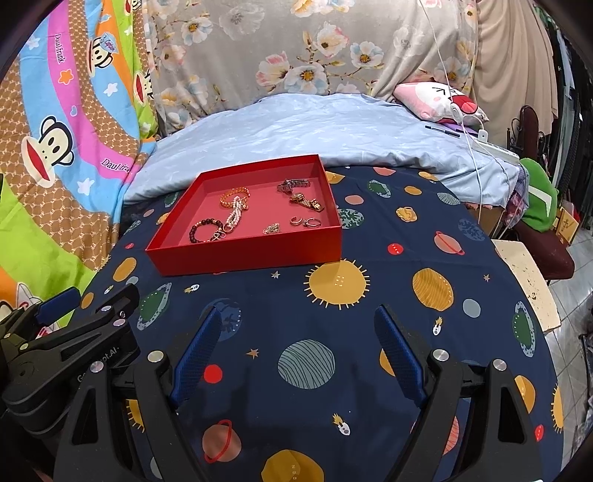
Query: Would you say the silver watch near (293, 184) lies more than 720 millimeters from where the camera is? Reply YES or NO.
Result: NO
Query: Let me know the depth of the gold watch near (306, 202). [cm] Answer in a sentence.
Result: The gold watch near (306, 202) lies at roughly 36.3 centimeters from the camera.
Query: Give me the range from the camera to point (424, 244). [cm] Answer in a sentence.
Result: Seen from the camera, point (424, 244) lies at a depth of 27.0 centimeters.
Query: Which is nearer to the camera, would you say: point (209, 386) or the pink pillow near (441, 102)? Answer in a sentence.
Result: From the camera's viewpoint, the closer of point (209, 386) and the pink pillow near (441, 102) is point (209, 386).
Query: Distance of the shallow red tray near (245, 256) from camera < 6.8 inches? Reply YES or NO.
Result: NO
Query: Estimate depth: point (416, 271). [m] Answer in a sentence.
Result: The distance from the camera to point (416, 271) is 0.239 meters.
